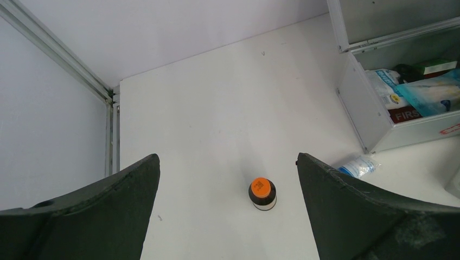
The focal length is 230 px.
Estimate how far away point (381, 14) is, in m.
0.429
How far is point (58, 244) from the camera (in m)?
0.062
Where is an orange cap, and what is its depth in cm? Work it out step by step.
Location: (261, 189)
Edges: (260, 177), (260, 197)
Apparent size = 197 - 177 = 20 px
True size ≈ 3.0 cm
Distance from the camera = focal length · true size / apparent size = 230 · 3.0 / 20 = 34.5 cm
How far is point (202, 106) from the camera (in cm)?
55.5
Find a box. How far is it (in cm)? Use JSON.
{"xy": [391, 32], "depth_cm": 42.2}
